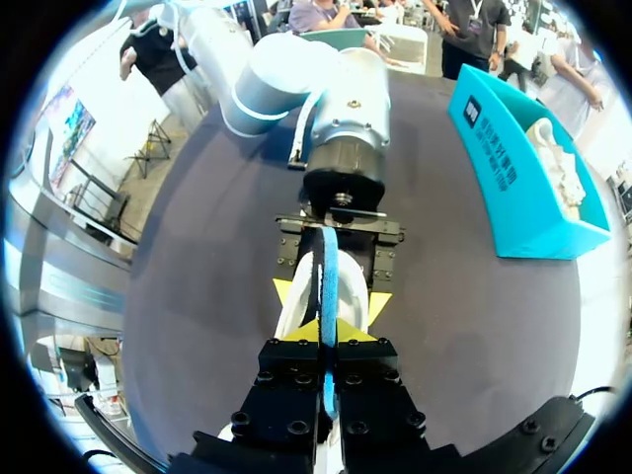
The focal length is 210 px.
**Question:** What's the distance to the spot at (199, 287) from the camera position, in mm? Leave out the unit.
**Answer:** 252

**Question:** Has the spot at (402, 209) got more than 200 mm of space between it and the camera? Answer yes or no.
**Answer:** yes

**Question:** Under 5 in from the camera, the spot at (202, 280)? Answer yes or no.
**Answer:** no

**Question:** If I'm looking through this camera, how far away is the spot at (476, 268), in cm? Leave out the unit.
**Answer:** 23.6

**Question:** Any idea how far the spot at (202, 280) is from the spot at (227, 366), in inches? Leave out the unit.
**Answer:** 4.9

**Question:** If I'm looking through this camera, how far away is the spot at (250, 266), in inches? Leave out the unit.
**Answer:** 10.2

